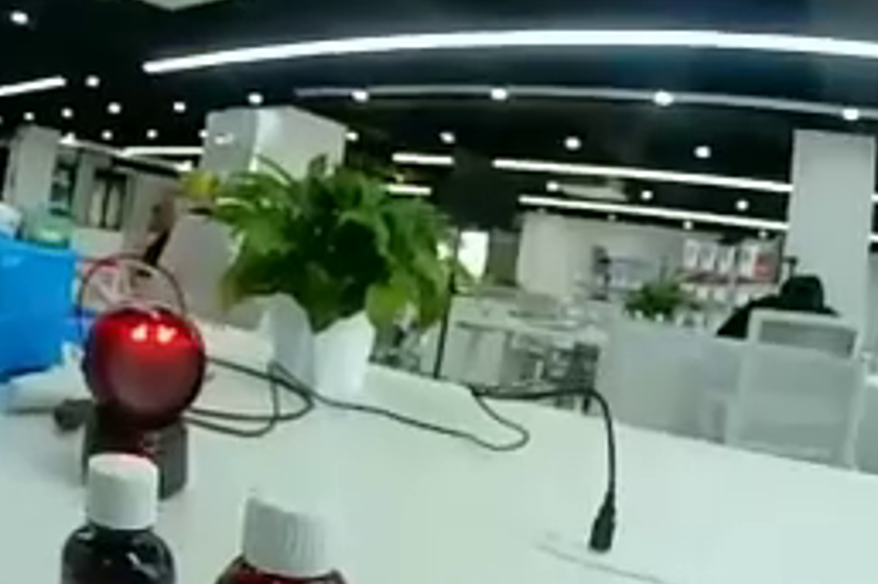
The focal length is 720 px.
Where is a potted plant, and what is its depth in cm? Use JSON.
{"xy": [339, 254], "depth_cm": 92.4}
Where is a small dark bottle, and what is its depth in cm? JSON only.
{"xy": [121, 572], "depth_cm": 23.9}
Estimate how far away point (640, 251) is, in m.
4.956
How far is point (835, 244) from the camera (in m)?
4.701
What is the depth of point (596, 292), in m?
4.951
